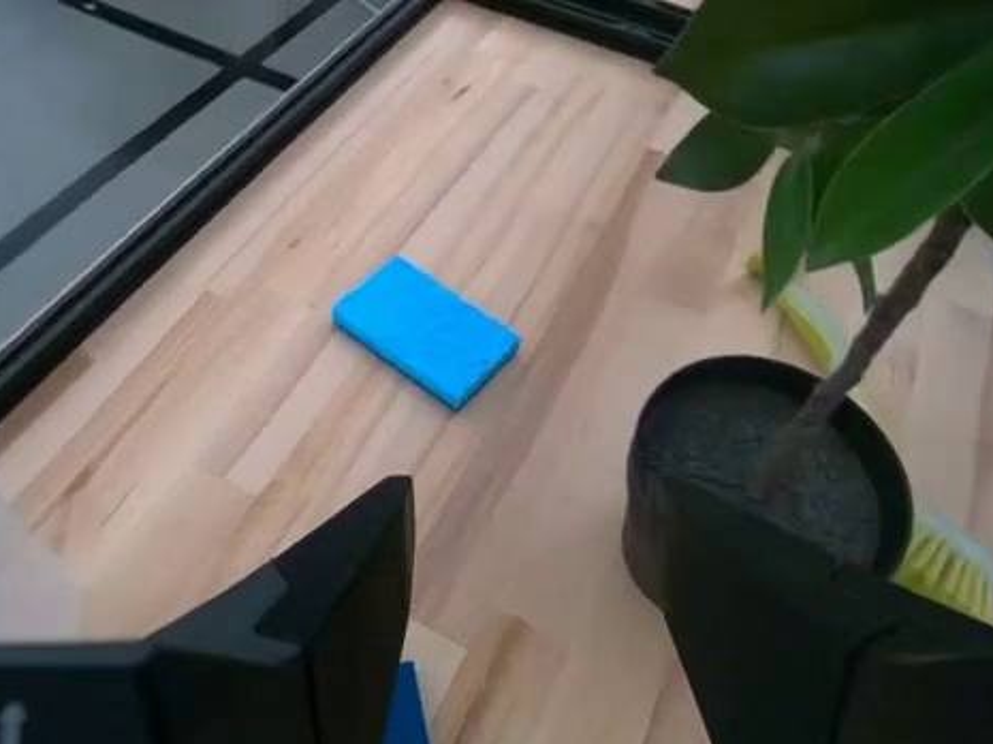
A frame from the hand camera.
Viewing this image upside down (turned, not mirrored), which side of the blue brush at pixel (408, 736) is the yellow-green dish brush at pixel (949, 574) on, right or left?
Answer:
Left
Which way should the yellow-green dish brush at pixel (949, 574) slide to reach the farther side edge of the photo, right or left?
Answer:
Left
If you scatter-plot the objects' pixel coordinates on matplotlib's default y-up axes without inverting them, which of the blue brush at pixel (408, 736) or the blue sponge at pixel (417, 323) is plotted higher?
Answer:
The blue brush
